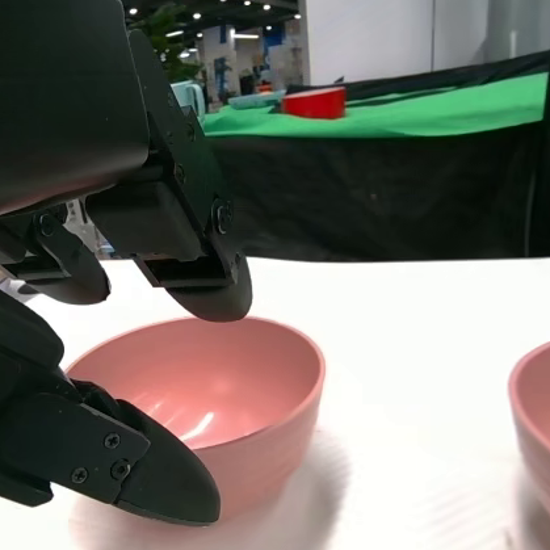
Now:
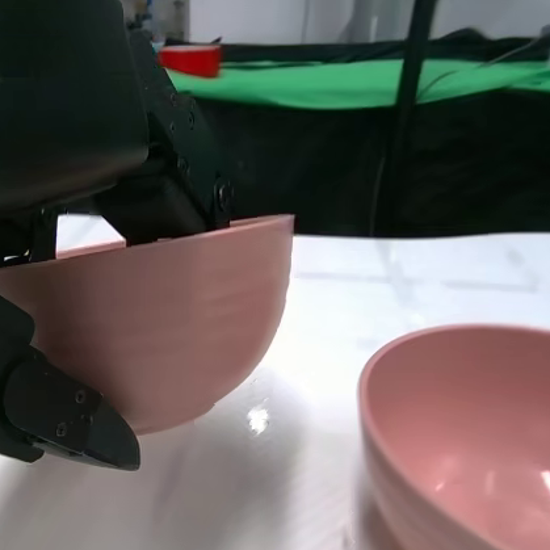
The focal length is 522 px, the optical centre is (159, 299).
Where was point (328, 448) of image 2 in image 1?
[484, 456]
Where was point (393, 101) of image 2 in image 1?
[540, 117]
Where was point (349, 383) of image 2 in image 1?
[504, 398]
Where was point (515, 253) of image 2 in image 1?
out of view
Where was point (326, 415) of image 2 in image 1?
[480, 427]
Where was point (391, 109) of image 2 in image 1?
[539, 125]
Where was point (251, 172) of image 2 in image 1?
[384, 204]
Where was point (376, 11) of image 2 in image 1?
[514, 25]
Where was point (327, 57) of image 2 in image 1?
[460, 81]
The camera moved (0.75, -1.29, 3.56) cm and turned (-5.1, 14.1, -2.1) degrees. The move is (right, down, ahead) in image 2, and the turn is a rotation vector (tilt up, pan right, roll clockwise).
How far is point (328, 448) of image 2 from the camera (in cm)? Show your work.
In image 1: (484, 456)
Lens distortion: small
Corrected for the turn = (484, 456) rotated by (5.1, -14.1, 2.1) degrees = (318, 401)
Disparity in y = 401 − 448 = -47 px
Pixels from centre = 401 − 299 = 102 px
Depth = (focal length × move down − pixels from centre × move ahead) / disparity = (522 × (-1.29) − 102 × 3.56) / (-47) = (-673.38 − 363.12) / (-47) = -1036.5 / (-47) = 22.1 cm
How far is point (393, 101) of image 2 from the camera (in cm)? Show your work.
In image 1: (540, 117)
Lens distortion: small
Corrected for the turn = (540, 117) rotated by (5.1, -14.1, 2.1) degrees = (385, 102)
Disparity in x = 385 − 393 = -8 px, too small to triangulate
Estimated depth ≈ 69.6 cm
